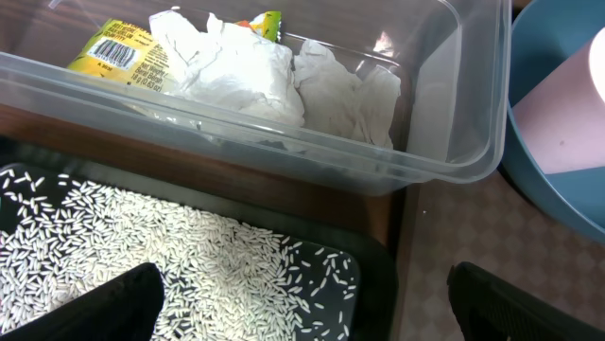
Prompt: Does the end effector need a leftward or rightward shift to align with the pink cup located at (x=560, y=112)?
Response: Right

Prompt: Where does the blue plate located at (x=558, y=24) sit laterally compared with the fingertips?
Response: 20.3 cm to the right

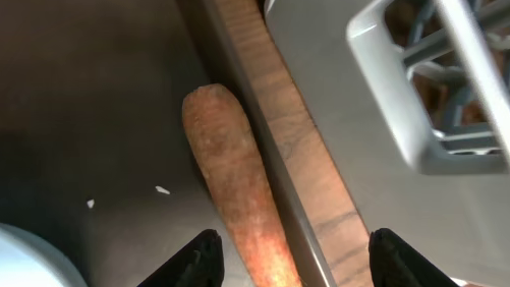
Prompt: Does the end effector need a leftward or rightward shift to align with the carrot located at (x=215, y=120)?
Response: Left

